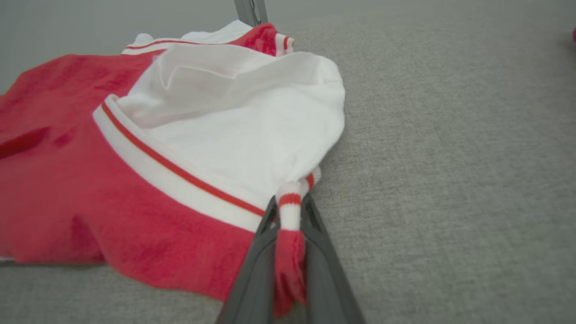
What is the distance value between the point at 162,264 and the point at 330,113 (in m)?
0.103

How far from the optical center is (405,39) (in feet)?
0.616

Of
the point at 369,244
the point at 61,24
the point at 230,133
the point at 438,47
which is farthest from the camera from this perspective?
the point at 61,24

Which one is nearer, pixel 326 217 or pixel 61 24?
pixel 326 217

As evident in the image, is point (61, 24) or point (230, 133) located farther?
point (61, 24)

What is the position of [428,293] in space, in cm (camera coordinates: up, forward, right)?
(-4.5, 7.4, 4.8)

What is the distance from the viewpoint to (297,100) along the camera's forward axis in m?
0.126

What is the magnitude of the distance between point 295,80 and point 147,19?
0.569 meters

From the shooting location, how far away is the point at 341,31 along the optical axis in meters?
0.219

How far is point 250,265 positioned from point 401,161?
8.3 centimetres

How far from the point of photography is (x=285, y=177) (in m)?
0.096

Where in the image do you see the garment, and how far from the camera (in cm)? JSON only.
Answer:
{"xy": [202, 144], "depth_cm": 11.4}

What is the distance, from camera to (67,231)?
0.303 feet

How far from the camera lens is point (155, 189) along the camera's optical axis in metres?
0.101

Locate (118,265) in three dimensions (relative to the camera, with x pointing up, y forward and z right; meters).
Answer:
(-0.041, 0.086, -0.066)

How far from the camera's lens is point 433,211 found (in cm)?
9.0

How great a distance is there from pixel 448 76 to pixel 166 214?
0.606ft

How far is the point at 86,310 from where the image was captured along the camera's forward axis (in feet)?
0.282
